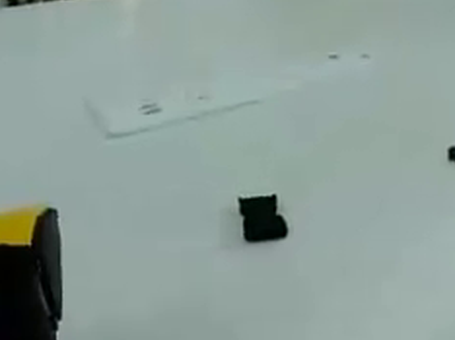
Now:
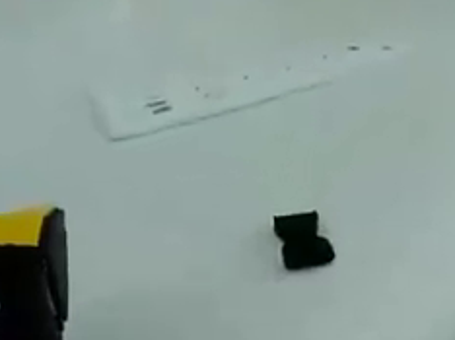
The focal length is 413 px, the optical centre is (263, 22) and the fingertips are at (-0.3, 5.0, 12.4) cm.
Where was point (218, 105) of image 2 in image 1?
[206, 107]
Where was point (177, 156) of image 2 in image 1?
[164, 150]
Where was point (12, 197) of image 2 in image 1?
[7, 199]
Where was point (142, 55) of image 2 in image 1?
[140, 64]
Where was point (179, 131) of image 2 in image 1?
[168, 130]
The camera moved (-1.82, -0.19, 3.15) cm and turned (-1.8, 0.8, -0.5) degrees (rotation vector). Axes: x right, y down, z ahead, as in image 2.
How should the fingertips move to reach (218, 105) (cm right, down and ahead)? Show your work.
In image 1: (206, 107)
Lens distortion: too large to triangulate
Depth by eye ≈ 27.9 cm
Right of the camera = (x - centre x) * depth / focal length = (218 - 263) * 27.9 / 413 = -3.0 cm
Down from the camera = (y - centre y) * depth / focal length = (105 - 22) * 27.9 / 413 = 5.6 cm
Offset = (right, down, depth) - fingertips = (-3.0, 5.6, 27.9) - (-0.3, 5.0, 12.4) = (-2.7, 0.6, 15.5) cm
Between the fingers? no
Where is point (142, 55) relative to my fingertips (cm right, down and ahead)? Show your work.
In image 1: (140, 64)
Lens distortion: small
Without the rotation = (140, 64) rotated by (1.8, -0.8, 0.5) degrees = (134, 50)
Parallax in x = 134 - 142 = -8 px, too small to triangulate
Depth by eye ≈ 37.0 cm
Right of the camera ≈ -11.1 cm
Down from the camera ≈ 3.0 cm
Offset = (right, down, depth) - fingertips = (-11.1, 3.0, 37.0) - (-0.3, 5.0, 12.4) = (-10.8, -2.0, 24.6) cm
Between the fingers? no
